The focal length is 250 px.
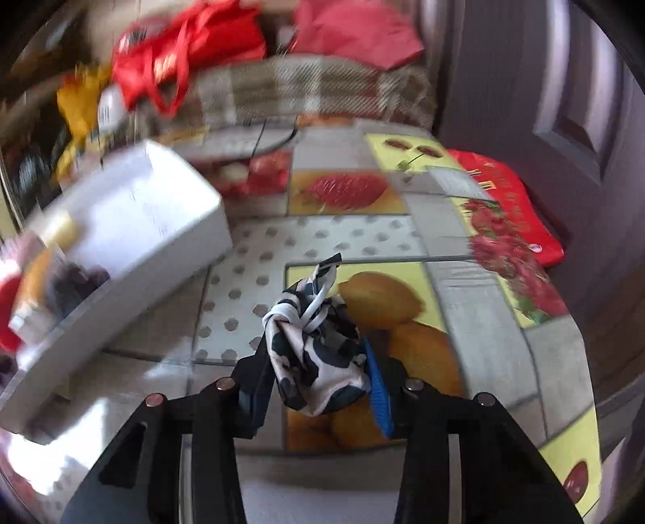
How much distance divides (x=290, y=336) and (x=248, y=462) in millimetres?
67

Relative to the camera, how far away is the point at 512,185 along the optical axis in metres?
0.393

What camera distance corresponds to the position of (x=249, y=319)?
0.451 feet

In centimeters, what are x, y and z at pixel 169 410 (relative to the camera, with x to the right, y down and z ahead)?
(-5.1, 4.7, 6.4)

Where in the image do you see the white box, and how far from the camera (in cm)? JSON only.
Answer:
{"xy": [141, 225], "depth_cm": 18.5}

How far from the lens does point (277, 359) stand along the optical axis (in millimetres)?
90

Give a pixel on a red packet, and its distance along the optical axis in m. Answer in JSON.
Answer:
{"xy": [512, 201], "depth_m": 0.378}

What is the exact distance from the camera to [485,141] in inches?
17.54

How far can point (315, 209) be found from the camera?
0.200 meters

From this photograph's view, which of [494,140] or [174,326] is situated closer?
[174,326]

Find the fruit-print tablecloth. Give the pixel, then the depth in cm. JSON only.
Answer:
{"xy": [363, 238], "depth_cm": 17.8}

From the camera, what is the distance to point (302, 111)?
0.443 meters

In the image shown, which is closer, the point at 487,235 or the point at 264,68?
the point at 487,235

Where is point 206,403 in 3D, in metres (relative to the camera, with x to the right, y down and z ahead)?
(-0.036, 0.041, 0.065)

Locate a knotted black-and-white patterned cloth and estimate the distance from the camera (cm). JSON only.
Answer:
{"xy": [306, 322], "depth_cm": 10.4}

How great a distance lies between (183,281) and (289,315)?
9.5 cm

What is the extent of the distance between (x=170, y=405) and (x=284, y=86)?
548mm

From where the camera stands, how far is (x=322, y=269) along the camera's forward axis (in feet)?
0.369

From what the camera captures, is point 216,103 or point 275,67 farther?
point 216,103

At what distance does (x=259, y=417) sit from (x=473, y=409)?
0.236 ft

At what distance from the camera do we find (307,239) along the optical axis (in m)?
0.178
